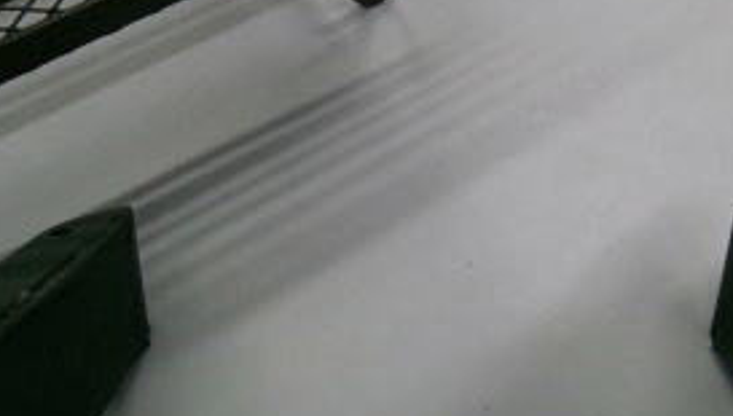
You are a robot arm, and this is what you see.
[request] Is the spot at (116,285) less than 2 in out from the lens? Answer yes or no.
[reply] no
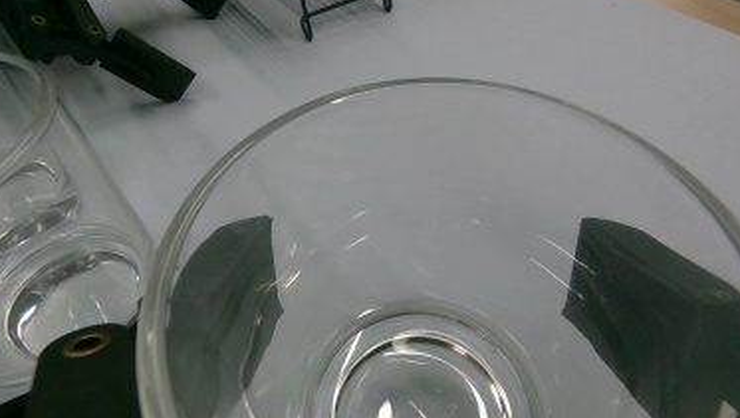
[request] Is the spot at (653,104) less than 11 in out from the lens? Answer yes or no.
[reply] yes
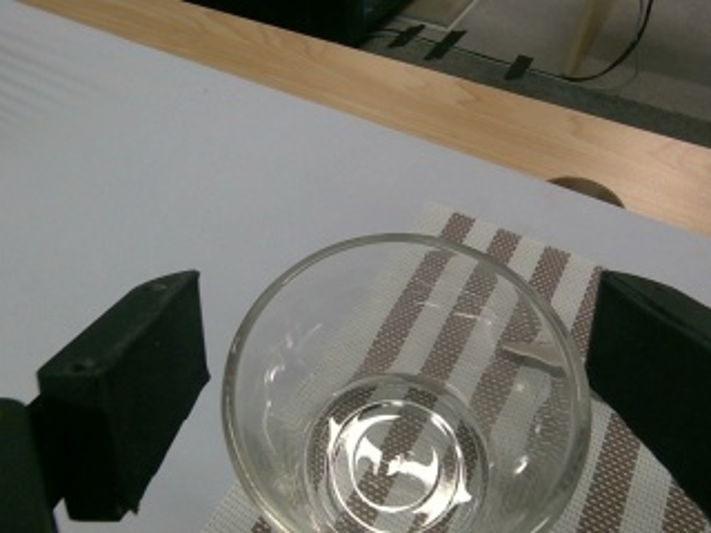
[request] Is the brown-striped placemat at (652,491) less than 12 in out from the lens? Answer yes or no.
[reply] yes
